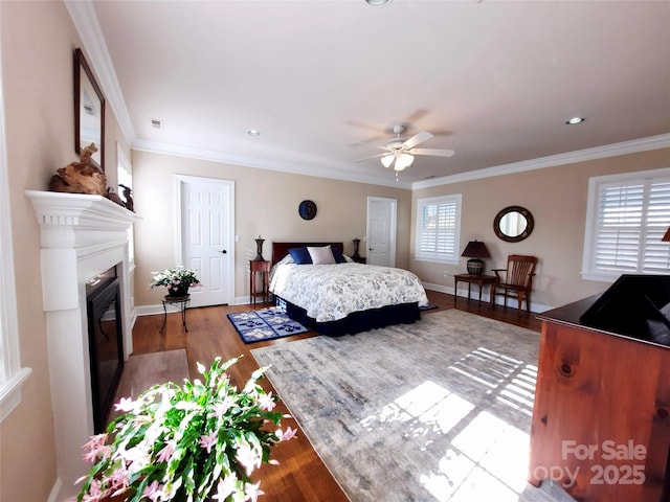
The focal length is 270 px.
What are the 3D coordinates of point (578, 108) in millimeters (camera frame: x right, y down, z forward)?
(2411, -1416, 2707)

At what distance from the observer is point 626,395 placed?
3.73ft

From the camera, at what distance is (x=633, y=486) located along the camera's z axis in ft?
3.66

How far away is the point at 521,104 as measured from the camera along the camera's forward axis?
2664 millimetres

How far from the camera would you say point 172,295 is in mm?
3359

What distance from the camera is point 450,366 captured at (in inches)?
103

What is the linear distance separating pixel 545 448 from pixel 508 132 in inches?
132

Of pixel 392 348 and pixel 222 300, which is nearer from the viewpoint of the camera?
pixel 392 348

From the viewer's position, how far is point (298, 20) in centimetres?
171

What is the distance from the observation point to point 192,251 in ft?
14.4

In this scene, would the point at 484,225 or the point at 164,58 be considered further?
the point at 484,225

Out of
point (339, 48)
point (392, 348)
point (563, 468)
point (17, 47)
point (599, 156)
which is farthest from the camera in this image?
point (599, 156)

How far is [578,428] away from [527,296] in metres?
3.82

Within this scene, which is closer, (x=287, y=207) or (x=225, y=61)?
(x=225, y=61)

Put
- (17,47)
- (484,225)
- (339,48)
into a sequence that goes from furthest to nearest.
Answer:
(484,225) → (339,48) → (17,47)

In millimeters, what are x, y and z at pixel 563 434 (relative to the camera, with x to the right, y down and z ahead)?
(1099, 883, 1313)

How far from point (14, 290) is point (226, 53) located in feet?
6.41

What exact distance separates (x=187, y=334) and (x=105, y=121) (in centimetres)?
237

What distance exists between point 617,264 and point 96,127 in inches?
240

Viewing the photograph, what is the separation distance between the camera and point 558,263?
4332mm

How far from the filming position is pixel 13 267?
3.15 feet

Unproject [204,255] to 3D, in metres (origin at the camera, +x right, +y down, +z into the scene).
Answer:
(-2.14, 0.08, 4.50)

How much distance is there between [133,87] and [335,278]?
109 inches
